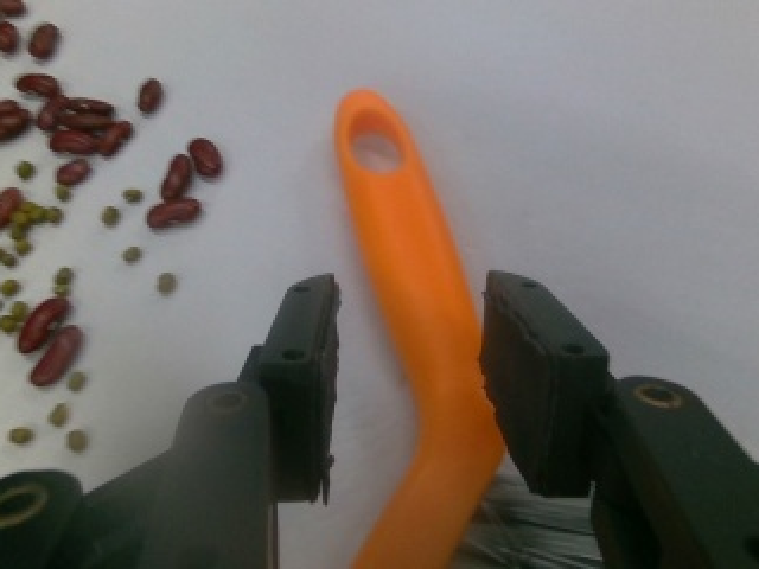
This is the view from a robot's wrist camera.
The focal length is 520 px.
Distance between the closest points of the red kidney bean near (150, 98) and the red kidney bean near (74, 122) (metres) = 0.010 meters
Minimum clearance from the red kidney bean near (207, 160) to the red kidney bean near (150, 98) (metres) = 0.024 meters
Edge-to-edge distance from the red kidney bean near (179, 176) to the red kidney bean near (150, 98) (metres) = 0.026 meters
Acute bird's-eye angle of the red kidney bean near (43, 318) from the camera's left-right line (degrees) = 66 degrees
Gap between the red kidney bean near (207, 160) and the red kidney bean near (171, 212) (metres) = 0.010 meters
